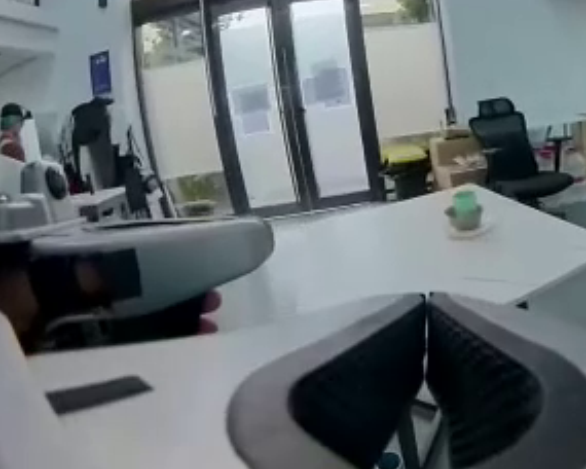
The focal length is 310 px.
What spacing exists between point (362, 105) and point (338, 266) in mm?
2750

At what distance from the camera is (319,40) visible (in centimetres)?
296.0

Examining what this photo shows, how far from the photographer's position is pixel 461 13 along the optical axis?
227.5 cm

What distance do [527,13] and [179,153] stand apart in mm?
4306

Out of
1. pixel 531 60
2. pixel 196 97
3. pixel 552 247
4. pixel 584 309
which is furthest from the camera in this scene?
pixel 196 97

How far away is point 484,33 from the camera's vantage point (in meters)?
2.290

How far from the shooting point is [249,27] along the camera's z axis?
3.062 m

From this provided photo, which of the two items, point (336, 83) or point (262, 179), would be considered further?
point (262, 179)

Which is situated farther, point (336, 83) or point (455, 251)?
point (336, 83)

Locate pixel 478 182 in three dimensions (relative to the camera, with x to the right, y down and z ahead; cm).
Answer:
(150.7, -38.4, 225.4)

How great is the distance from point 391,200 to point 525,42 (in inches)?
94.33

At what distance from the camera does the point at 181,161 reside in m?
3.807

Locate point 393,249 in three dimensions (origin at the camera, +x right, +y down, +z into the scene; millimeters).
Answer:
(265, 49, 835)

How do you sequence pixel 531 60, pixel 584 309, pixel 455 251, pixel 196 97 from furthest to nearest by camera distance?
pixel 196 97 > pixel 531 60 > pixel 584 309 > pixel 455 251

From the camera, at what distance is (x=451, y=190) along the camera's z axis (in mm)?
1107

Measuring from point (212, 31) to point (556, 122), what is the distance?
386.7 cm

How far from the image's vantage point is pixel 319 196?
362.8 centimetres

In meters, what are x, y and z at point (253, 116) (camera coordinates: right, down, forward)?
(-0.483, -1.257, 3.427)

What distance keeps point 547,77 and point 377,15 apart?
6.909ft

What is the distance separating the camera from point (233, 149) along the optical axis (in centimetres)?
360.1

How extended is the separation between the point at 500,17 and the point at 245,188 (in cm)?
346.4

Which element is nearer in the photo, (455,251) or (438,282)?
(438,282)

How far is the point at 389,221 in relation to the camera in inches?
39.92
